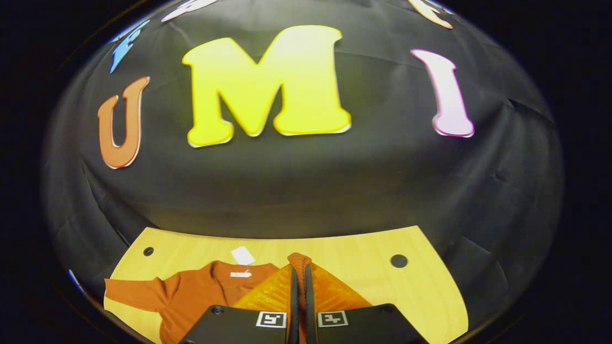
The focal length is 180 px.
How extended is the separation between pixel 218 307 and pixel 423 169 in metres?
0.557

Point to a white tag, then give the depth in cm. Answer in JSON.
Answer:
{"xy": [242, 254], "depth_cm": 44.9}

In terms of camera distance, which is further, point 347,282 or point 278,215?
point 278,215

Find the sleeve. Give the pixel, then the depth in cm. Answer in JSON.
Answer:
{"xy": [300, 261], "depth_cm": 13.0}

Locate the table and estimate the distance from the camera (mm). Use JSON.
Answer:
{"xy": [355, 258], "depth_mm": 429}

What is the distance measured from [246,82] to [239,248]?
0.527 m

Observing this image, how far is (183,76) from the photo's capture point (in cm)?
31.1

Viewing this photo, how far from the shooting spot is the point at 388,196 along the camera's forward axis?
47.1 centimetres

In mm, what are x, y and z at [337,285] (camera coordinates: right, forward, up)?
(21, 90, -82)

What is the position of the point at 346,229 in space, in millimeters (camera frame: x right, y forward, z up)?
(130, 517, -202)

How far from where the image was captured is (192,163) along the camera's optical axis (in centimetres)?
40.0

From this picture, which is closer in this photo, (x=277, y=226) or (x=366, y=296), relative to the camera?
(x=366, y=296)

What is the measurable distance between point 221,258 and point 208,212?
16.6 cm

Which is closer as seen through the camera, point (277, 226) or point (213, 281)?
point (213, 281)

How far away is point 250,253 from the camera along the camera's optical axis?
0.457 m

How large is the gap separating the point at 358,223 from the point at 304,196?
20.6 cm

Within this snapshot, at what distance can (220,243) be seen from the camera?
0.488m

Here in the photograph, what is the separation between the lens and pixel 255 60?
316 mm

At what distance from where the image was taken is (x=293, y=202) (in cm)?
46.0

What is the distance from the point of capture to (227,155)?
1.303 ft
